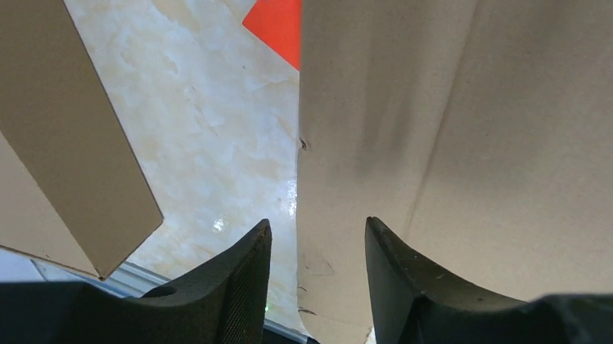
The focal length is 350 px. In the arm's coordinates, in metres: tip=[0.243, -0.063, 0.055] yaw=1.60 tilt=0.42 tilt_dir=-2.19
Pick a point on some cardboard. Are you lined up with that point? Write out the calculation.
Cardboard: pixel (62, 204)
Going straight down, the gripper lands at: (348, 171)
Gap right in the image ≈ -0.150 m
Gap up in the image ≈ -0.023 m
Image right, in the arm's axes = (cos(yaw), sin(yaw)) = (cos(1.60), sin(1.60)) = (-0.029, 1.000)
Image up, in the arm's axes = (-sin(yaw), cos(yaw)) = (-1.000, -0.029)
Move = gap right * image right + gap up * image up = -0.150 * (-0.029, 1.000) + (-0.023) * (-1.000, -0.029) = (0.027, -0.149) m
Goal = tip + move = (0.243, -0.063) + (0.027, -0.149) = (0.270, -0.212) m
Length of the move = sqrt(0.027^2 + (-0.149)^2) = 0.151 m
Lined up (within 0.02 m)? 0.151 >= 0.02, so no
